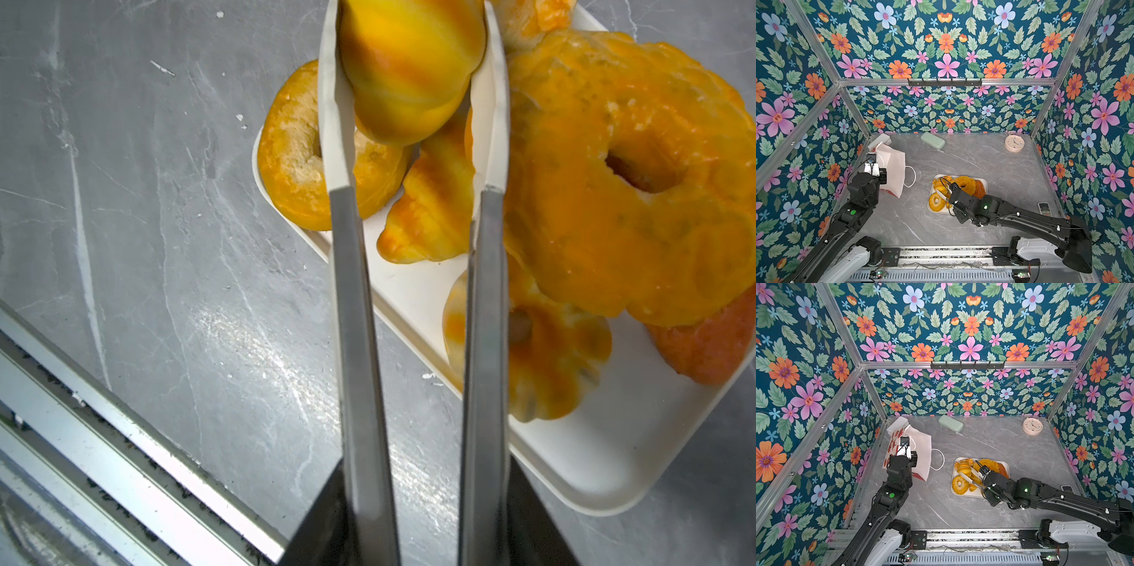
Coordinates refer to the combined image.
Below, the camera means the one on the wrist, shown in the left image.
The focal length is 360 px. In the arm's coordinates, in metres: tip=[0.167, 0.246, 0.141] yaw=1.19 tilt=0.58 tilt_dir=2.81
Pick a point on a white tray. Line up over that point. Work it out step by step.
White tray: pixel (611, 458)
Spot straight below the gripper: (426, 378)
Gap right in the picture ≈ 0.110 m
Gap up in the picture ≈ -0.044 m
Picture right, in the arm's axes = (cos(yaw), sin(yaw)) = (cos(1.19), sin(1.19)) = (0.372, 0.928)
Picture up, in the arm's axes = (-sin(yaw), cos(yaw)) = (-0.928, 0.372)
Move = gap right · picture right + gap up · picture up = 0.110 · (0.372, 0.928) + (-0.044) · (-0.928, 0.372) = (0.082, 0.086) m
New position = tip + move = (0.167, 0.246) + (0.082, 0.086) = (0.249, 0.332) m
Distance to move = √(0.082² + 0.086²) = 0.119 m
Lined up before moving (within 0.02 m)? 0.119 ≥ 0.02, so no
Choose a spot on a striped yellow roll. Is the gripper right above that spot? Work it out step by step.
Striped yellow roll: pixel (409, 46)
Spot straight below the gripper: (426, 378)
Gap right in the picture ≈ -0.004 m
Gap up in the picture ≈ 0.118 m
Picture right, in the arm's axes = (cos(yaw), sin(yaw)) = (cos(1.19), sin(1.19)) = (0.372, 0.928)
Picture up, in the arm's axes = (-sin(yaw), cos(yaw)) = (-0.928, 0.372)
Move = gap right · picture right + gap up · picture up = -0.004 · (0.372, 0.928) + 0.118 · (-0.928, 0.372) = (-0.111, 0.040) m
New position = tip + move = (0.167, 0.246) + (-0.111, 0.040) = (0.056, 0.286) m
Distance to move = √((-0.111)² + 0.040²) = 0.118 m
Lined up (within 0.02 m)? 0.118 ≥ 0.02, so no
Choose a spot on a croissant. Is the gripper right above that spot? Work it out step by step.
Croissant: pixel (432, 210)
Spot straight below the gripper: (426, 378)
Gap right in the picture ≈ 0.004 m
Gap up in the picture ≈ 0.090 m
Picture right, in the arm's axes = (cos(yaw), sin(yaw)) = (cos(1.19), sin(1.19)) = (0.372, 0.928)
Picture up, in the arm's axes = (-sin(yaw), cos(yaw)) = (-0.928, 0.372)
Move = gap right · picture right + gap up · picture up = 0.004 · (0.372, 0.928) + 0.090 · (-0.928, 0.372) = (-0.082, 0.037) m
New position = tip + move = (0.167, 0.246) + (-0.082, 0.037) = (0.085, 0.283) m
Distance to move = √((-0.082)² + 0.037²) = 0.090 m
Lined up (within 0.02 m)? 0.090 ≥ 0.02, so no
